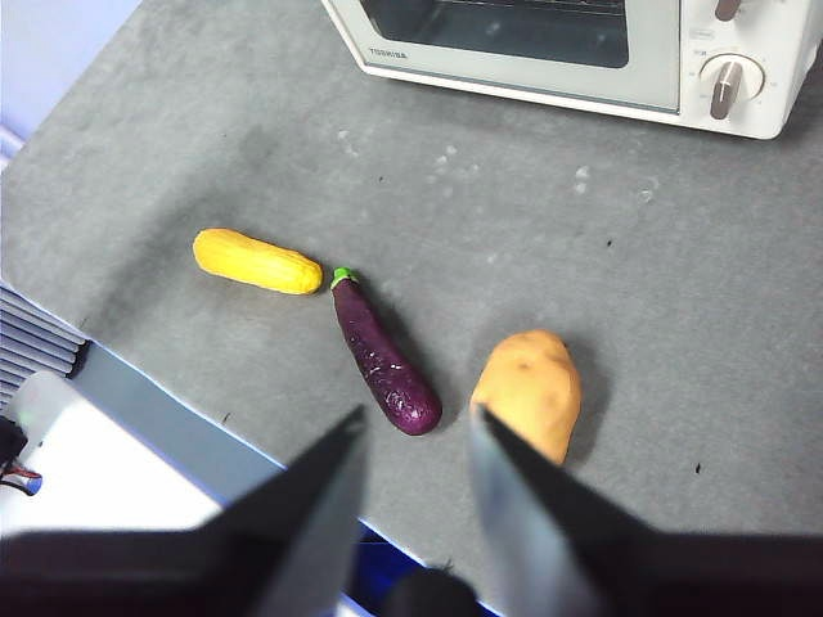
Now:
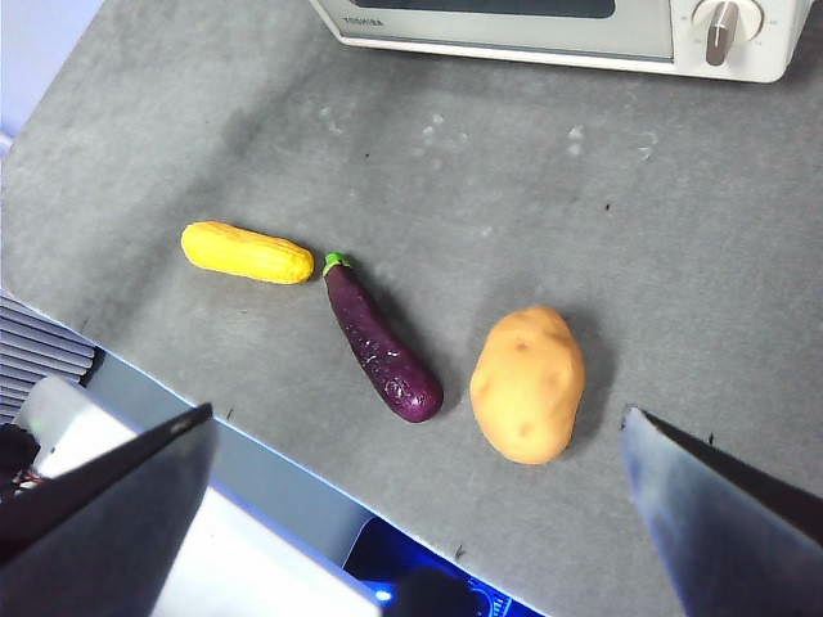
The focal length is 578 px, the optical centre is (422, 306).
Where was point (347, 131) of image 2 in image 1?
[363, 155]
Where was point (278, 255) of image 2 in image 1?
[288, 265]
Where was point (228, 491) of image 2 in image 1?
[217, 495]
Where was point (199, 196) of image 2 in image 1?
[212, 204]
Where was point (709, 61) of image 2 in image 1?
[712, 114]
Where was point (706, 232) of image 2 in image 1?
[701, 273]
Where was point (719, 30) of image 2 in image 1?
[724, 87]
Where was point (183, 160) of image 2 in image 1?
[198, 169]
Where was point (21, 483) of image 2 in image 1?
[4, 475]
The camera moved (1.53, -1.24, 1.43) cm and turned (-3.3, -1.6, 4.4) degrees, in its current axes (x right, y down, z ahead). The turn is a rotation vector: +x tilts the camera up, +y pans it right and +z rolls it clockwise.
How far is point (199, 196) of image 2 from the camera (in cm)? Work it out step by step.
Match in image 1: (212, 204)
Lens distortion: small
Without the rotation = (212, 204) rotated by (3.3, 1.6, -4.4) degrees = (219, 186)
Shift in x = 219 - 199 = 20 px
Pixels from centre = 219 - 422 = -203 px
Depth = (focal length * move right - pixels from centre * move ahead) / shift = (578 * 1.53 - (-203) * 1.43) / 20 = (884.34 - (-290.29)) / 20 = 1174.63 / 20 = 58.7 cm
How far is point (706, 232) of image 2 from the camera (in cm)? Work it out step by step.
Match in image 1: (701, 273)
Lens distortion: small
Without the rotation = (701, 273) rotated by (3.3, 1.6, -4.4) degrees = (718, 216)
Shift in y = 216 - 232 = -16 px
Pixels from centre = 216 - 306 = -90 px
Depth = (focal length * move down - pixels from centre * move ahead) / shift = (578 * (-1.24) - (-90) * 1.43) / (-16) = (-716.72 - (-128.7)) / (-16) = -588.02 / (-16) = 36.8 cm
